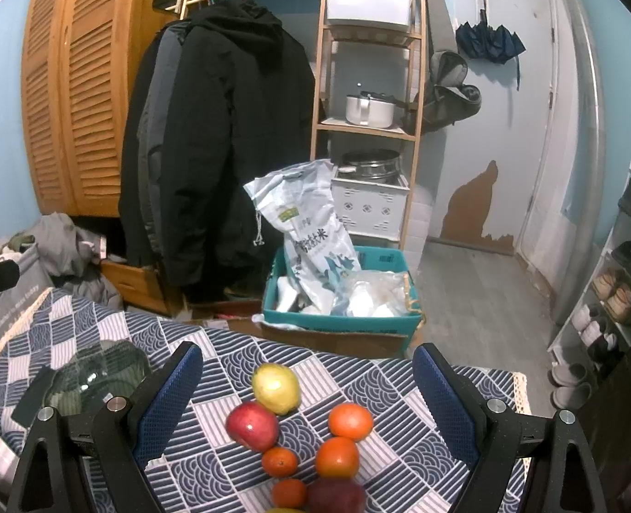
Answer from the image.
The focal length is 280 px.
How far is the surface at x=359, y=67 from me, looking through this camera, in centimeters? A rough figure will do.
~85 centimeters.
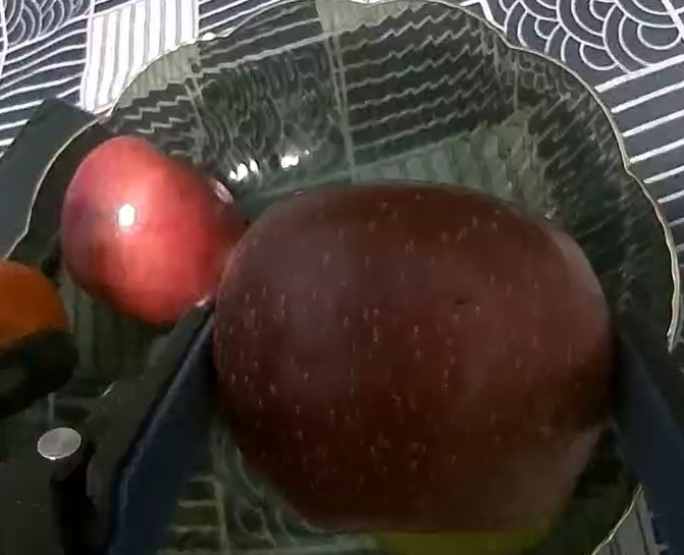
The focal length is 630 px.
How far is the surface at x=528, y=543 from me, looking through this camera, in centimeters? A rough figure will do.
~14 centimeters.
